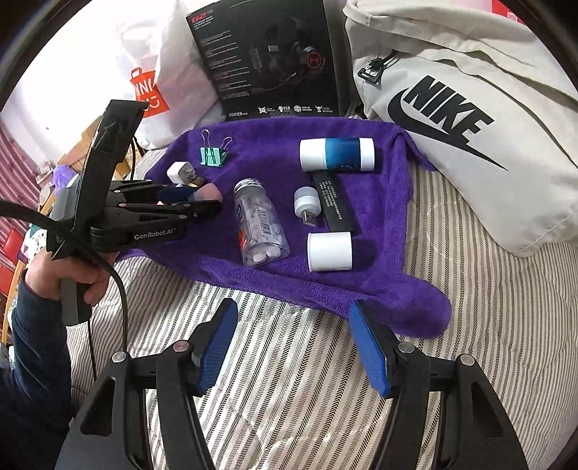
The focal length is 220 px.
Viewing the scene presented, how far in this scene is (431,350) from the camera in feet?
0.42

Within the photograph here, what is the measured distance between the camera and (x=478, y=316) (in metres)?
0.13

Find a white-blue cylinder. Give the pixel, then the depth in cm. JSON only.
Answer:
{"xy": [336, 154], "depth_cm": 20.3}

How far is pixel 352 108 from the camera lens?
30.9 cm

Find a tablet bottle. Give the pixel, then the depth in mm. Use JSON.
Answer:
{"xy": [258, 224], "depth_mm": 171}

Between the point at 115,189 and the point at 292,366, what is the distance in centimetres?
23.4

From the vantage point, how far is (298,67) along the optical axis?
0.24 m

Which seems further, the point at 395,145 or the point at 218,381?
the point at 395,145

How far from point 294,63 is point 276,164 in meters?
0.16

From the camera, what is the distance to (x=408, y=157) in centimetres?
21.7

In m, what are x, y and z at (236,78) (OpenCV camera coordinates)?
(-0.093, -0.269, 0.276)

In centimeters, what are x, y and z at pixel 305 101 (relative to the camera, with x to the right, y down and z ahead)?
(1.7, -21.9, 28.7)

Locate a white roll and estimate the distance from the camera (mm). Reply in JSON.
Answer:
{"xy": [330, 251], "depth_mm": 155}

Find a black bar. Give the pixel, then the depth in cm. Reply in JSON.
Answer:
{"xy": [334, 206], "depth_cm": 19.2}

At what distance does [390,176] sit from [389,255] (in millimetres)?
90

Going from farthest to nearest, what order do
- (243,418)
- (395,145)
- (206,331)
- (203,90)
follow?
(203,90)
(395,145)
(243,418)
(206,331)

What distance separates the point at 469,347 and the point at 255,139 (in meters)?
0.34

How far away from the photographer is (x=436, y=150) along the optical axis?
0.17 m

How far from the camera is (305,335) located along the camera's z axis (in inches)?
6.20

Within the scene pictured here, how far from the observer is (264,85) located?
279 millimetres

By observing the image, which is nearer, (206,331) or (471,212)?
(206,331)

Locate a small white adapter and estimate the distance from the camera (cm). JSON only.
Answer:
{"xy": [307, 203], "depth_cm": 18.8}
